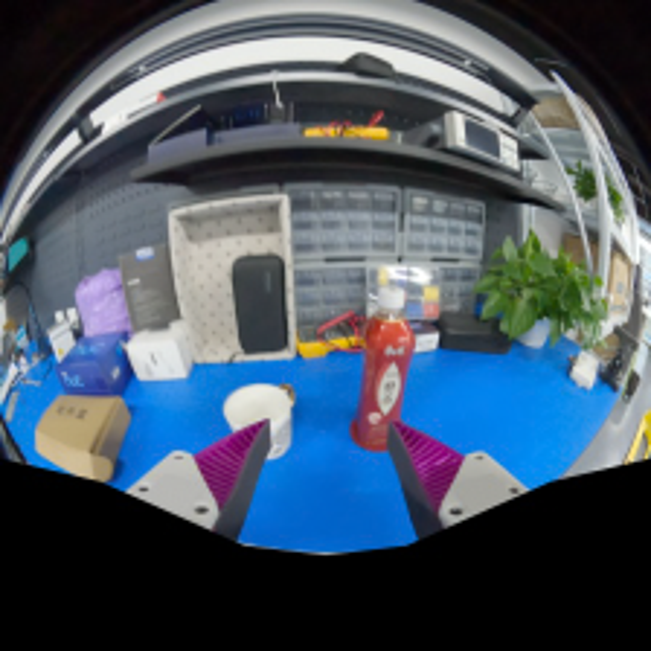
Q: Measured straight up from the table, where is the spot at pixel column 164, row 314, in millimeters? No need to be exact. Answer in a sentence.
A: Its height is 121 millimeters.
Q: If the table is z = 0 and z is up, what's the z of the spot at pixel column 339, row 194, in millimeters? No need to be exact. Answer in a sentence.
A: Its height is 359 millimeters.
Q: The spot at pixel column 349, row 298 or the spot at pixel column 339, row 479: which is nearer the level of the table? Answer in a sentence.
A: The spot at pixel column 339, row 479 is lower.
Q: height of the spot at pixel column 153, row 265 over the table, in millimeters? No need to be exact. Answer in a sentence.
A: Its height is 241 millimeters.
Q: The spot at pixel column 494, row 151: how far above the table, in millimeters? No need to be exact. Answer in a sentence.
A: It's 490 millimeters up.
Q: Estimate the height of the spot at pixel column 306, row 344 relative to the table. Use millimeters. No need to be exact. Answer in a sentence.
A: It's 40 millimeters up.
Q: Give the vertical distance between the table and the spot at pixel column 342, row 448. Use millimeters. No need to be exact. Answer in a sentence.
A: Its height is 0 millimeters.
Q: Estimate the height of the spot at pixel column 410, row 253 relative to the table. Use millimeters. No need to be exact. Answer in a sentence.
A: It's 218 millimeters up.
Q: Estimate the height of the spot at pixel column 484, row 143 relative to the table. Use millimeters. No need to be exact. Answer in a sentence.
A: Its height is 498 millimeters.
